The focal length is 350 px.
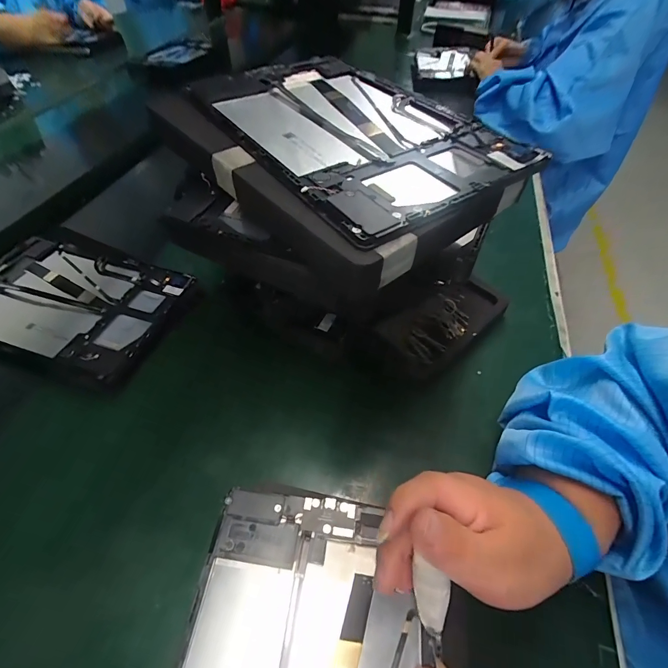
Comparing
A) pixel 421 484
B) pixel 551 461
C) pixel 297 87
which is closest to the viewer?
pixel 421 484

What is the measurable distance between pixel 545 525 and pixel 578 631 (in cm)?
11.1

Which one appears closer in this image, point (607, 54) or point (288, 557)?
point (288, 557)

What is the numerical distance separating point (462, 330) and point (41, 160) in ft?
3.57

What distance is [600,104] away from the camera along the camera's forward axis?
0.60m

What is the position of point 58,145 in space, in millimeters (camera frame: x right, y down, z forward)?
(-936, -639, 1204)

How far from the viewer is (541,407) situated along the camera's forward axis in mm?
251

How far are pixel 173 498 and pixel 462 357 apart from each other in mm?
282

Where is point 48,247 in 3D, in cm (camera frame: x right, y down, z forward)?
(-35.5, -10.8, 44.1)

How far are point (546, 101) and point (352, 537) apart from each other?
0.76 metres

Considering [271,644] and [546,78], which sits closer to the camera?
[271,644]

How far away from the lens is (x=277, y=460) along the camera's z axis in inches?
11.64

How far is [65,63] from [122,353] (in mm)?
1173

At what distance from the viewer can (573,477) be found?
0.21 m

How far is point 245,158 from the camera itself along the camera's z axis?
0.733ft

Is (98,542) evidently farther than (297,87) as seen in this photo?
No

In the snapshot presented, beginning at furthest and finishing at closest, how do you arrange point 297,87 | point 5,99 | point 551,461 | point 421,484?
point 5,99
point 297,87
point 551,461
point 421,484

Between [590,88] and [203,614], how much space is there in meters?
0.89

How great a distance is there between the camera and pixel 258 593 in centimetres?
22.2

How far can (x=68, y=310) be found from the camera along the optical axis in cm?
38.2

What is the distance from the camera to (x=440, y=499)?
0.602 ft

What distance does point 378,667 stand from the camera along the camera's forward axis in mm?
201

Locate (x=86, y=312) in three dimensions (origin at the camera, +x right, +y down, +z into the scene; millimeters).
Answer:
(-264, -23, 378)
